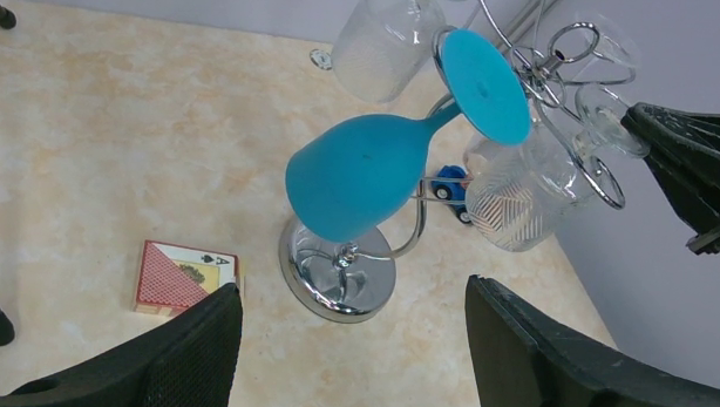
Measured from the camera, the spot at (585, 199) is 32.4 centimeters away.
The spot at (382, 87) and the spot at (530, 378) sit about 33.9 centimeters from each other.
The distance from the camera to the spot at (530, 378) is 9.4 centimeters.
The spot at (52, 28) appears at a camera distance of 57.1 centimeters.
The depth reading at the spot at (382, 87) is 40.9 centimeters.
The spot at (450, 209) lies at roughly 76.1 centimeters from the camera.
